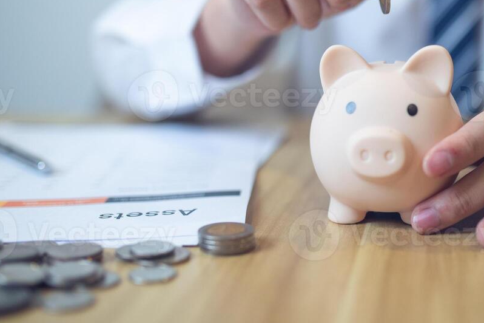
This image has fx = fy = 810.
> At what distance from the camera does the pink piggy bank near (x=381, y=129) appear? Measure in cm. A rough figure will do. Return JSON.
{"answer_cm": 58}
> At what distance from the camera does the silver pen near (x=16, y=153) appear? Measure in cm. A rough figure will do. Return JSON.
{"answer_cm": 80}
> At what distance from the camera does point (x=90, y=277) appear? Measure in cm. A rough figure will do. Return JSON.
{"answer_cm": 54}
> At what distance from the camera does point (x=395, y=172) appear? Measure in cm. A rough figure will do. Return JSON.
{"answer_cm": 58}
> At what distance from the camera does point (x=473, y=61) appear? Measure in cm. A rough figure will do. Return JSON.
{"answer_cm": 104}
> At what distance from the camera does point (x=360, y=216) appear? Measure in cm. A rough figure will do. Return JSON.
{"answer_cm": 64}
